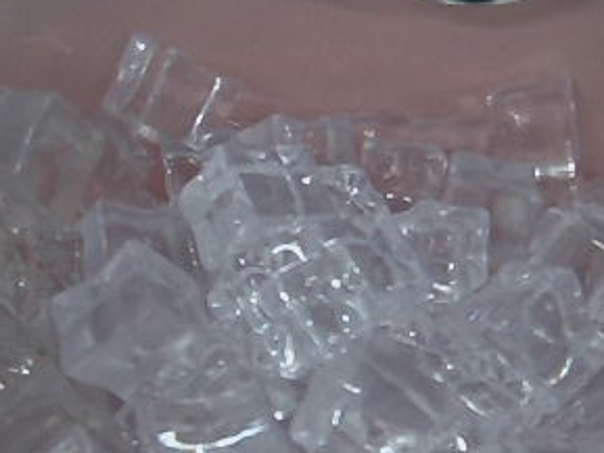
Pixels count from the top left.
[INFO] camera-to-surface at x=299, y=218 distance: 21 cm
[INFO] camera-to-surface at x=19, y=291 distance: 19 cm
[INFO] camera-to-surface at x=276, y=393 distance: 18 cm
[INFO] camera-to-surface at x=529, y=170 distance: 24 cm
